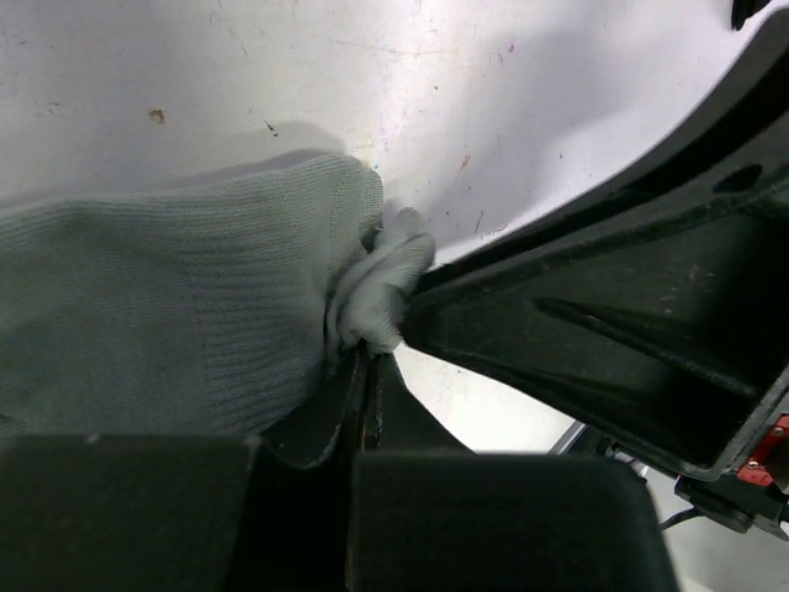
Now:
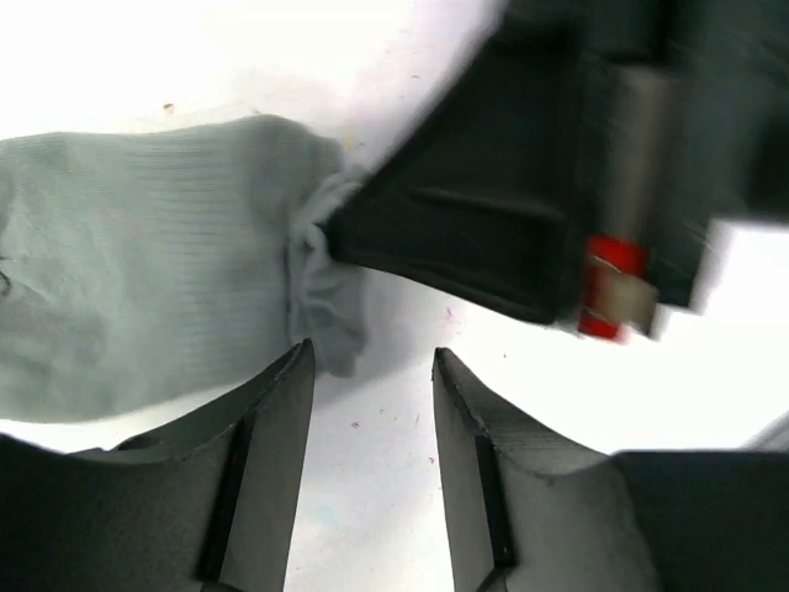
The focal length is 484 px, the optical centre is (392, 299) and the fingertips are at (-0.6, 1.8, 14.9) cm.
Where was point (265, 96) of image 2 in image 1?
[279, 105]
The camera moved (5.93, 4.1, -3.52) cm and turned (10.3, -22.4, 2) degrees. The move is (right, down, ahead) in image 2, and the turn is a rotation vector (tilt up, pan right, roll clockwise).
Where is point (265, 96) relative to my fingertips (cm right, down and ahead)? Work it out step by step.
Match in image 1: (279, 105)
Lens distortion: small
With the camera's turn undone = (279, 105) rotated by (-10.3, 22.4, -2) degrees = (467, 204)
Shift in x = 467 − 265 = 202 px
Pixels from centre = 467 − 392 = 75 px
Depth = (focal length × move right − pixels from centre × move ahead) / shift = (484 × 5.93 − 75 × (-3.52)) / 202 = (2870.12 − (-264)) / 202 = 3134.12 / 202 = 15.5 cm
Right of the camera = (x − centre x) × depth / focal length = (265 − 392) × 15.5 / 484 = -4.1 cm
Down from the camera = (y − centre y) × depth / focal length = (96 − 299) × 15.5 / 484 = -6.5 cm
Offset = (right, down, depth) − fingertips = (-4.1, -6.5, 15.5) − (-0.6, 1.8, 14.9) = (-3.5, -8.3, 0.6) cm
Between the fingers? no
